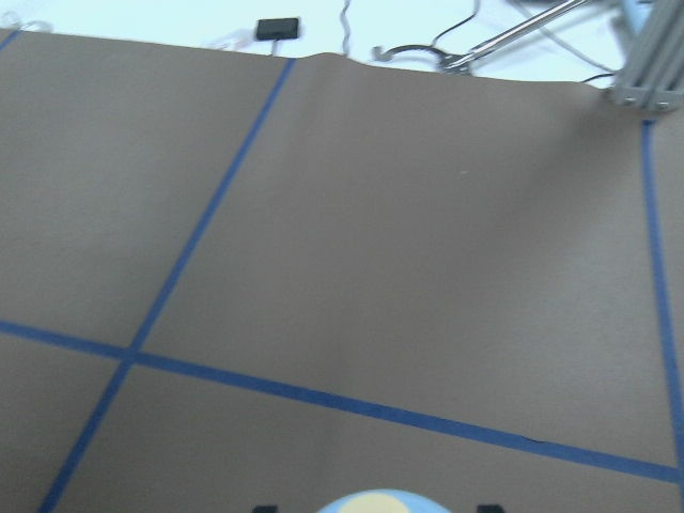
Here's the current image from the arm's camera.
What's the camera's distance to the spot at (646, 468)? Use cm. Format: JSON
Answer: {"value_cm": 31.6}
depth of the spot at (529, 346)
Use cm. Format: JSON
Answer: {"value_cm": 36.7}
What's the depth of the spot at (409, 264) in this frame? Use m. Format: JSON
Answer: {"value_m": 0.415}
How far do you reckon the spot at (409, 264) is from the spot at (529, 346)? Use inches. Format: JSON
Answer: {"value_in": 4.4}
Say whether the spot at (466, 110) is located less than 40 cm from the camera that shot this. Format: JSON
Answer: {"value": false}
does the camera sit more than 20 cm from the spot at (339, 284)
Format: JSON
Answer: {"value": true}
